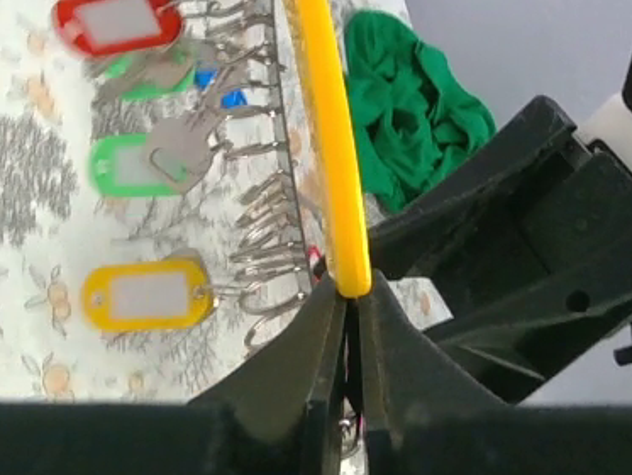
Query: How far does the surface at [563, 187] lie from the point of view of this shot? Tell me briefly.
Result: About 259 mm.
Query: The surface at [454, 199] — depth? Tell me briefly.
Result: About 264 mm.
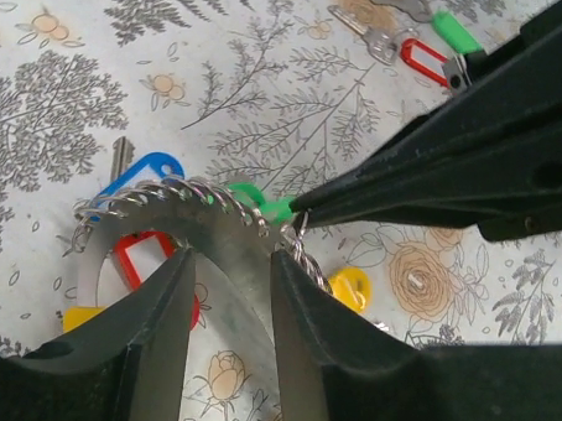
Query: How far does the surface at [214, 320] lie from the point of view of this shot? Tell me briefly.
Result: About 201 mm.
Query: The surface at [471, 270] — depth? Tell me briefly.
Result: About 274 mm.
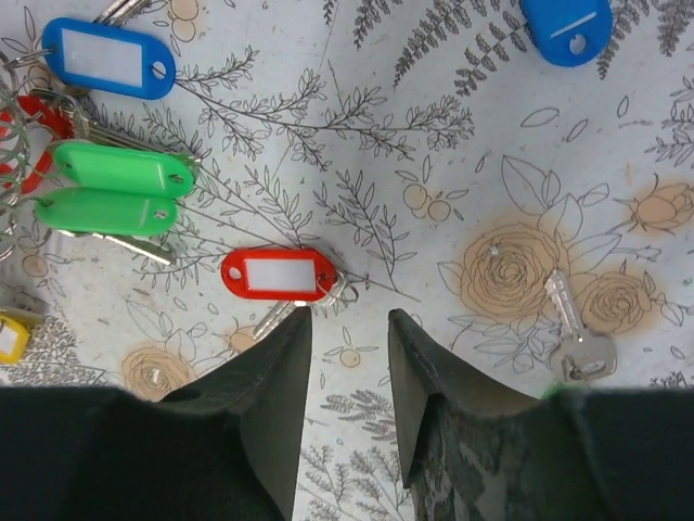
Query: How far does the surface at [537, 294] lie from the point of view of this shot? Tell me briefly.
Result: About 165 mm.
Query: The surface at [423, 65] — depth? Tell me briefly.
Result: About 142 mm.
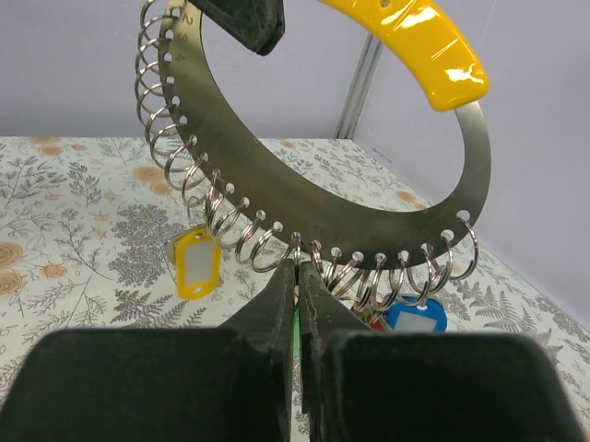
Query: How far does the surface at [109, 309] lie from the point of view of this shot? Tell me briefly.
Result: About 332 mm.
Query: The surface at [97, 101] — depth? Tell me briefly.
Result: About 588 mm.
